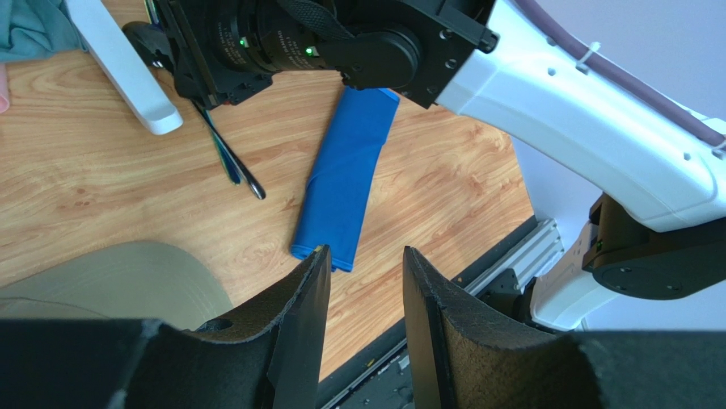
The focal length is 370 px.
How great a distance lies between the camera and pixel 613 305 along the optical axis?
77.3 cm

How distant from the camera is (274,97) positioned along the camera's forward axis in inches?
17.17

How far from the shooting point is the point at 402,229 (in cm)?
53.4

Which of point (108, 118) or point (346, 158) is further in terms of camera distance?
point (346, 158)

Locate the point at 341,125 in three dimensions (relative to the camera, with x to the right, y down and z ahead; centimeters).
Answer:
(-3.4, -10.4, 46.5)

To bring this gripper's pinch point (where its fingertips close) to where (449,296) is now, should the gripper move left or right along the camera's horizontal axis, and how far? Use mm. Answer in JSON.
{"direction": "right", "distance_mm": 21}

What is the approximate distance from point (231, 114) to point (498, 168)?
50.2 cm

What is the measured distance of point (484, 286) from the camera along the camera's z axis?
2.053ft

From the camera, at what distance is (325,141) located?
0.458m

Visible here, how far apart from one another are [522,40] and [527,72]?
17 mm

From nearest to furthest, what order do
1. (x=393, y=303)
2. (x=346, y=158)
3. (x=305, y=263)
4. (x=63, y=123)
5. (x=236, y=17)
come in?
(x=305, y=263) < (x=236, y=17) < (x=63, y=123) < (x=346, y=158) < (x=393, y=303)

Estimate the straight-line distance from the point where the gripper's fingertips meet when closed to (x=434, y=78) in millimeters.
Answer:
113

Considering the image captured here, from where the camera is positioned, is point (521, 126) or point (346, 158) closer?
point (521, 126)

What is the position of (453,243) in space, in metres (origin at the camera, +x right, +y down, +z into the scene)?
(0.138, 0.057, 0.598)

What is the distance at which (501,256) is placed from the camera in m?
0.677

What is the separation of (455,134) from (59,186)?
1.759 feet

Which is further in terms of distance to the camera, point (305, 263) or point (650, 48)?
point (650, 48)

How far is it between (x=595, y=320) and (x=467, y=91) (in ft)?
2.687

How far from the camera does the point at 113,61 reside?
12.51 inches

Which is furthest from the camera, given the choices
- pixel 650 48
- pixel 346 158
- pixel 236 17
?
pixel 650 48

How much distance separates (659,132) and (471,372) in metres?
0.224

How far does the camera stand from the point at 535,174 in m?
0.763

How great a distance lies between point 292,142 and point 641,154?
345mm

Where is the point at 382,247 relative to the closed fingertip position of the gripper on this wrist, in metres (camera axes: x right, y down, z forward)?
(0.020, 0.035, 0.358)

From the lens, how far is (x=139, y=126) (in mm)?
346

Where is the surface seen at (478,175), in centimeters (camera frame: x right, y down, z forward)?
(19.9, -5.8, 66.2)

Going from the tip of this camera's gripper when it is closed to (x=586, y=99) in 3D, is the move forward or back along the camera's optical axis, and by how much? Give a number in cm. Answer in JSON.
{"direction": "forward", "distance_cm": 4.7}
